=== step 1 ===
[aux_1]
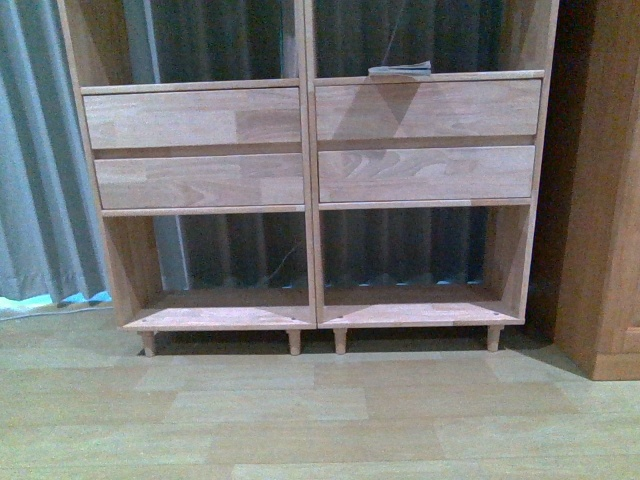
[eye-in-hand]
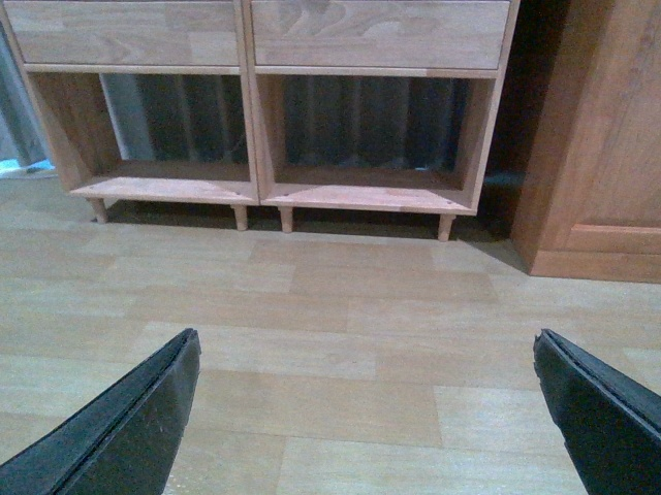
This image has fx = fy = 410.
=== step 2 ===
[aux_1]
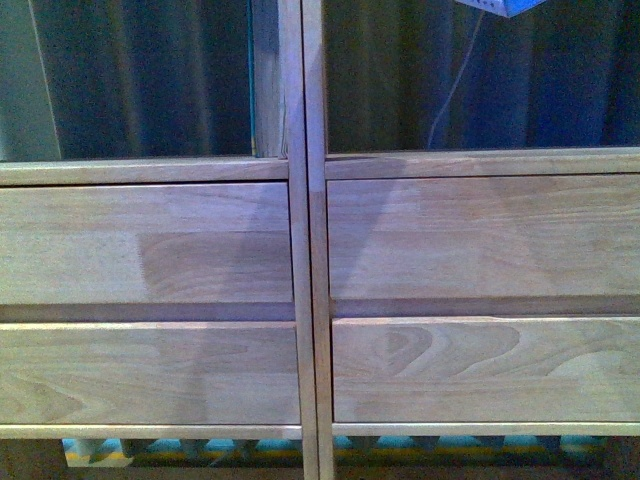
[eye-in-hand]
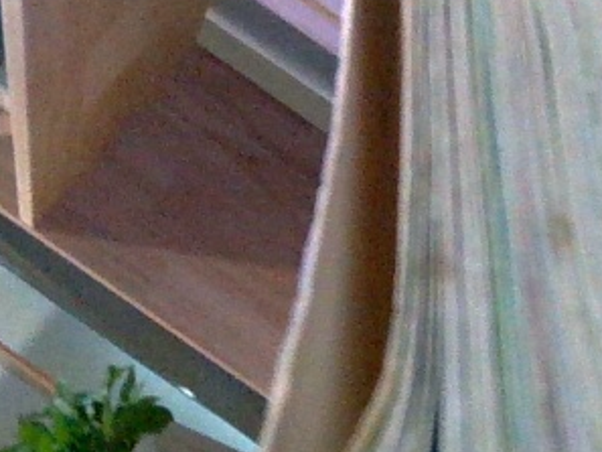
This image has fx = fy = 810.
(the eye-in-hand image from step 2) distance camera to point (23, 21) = 47.2 centimetres
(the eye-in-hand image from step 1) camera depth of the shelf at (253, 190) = 115.4 centimetres
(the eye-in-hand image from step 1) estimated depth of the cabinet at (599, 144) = 85.2 centimetres
